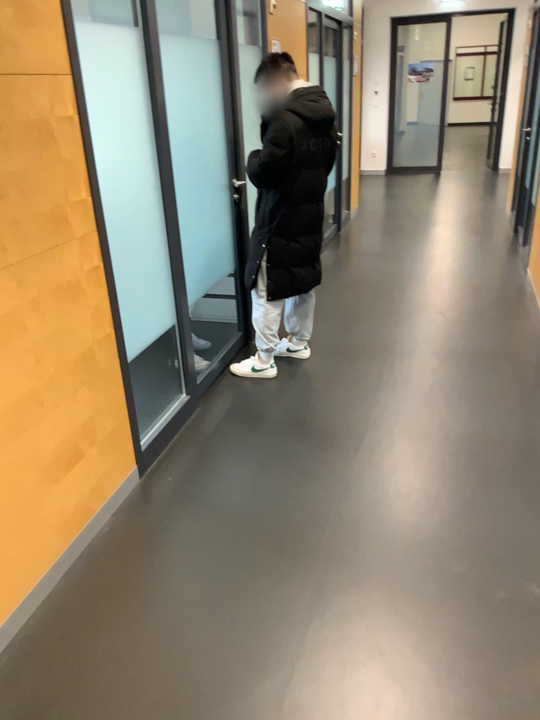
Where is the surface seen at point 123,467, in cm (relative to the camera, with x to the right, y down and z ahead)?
(-60, 47, 245)

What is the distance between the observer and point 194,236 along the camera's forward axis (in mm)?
3764

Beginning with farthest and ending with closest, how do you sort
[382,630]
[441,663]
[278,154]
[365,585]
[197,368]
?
[197,368]
[278,154]
[365,585]
[382,630]
[441,663]

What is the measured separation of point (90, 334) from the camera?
2150mm

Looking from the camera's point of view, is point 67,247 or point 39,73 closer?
point 39,73

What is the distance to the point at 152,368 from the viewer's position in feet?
11.6

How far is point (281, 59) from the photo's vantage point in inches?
123

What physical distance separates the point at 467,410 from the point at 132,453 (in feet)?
5.30

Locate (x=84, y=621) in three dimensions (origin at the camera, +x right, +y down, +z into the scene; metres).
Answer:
(-0.58, 0.84, 1.86)

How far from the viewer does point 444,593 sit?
1.90 m

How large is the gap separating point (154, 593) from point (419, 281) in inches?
140

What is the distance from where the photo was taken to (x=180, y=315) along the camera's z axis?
9.25 ft

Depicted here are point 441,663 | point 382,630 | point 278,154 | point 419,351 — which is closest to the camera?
point 441,663

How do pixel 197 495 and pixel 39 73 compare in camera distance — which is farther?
pixel 197 495

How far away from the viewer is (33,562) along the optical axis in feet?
6.32

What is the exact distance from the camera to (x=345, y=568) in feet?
6.63

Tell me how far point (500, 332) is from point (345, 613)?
2.52 meters

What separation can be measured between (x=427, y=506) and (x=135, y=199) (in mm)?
1701

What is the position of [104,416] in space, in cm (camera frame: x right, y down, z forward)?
(-63, 25, 229)

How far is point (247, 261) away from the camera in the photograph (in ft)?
11.2

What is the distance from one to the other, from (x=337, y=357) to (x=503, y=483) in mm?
1412

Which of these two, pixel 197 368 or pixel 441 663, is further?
pixel 197 368

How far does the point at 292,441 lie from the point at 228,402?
524mm
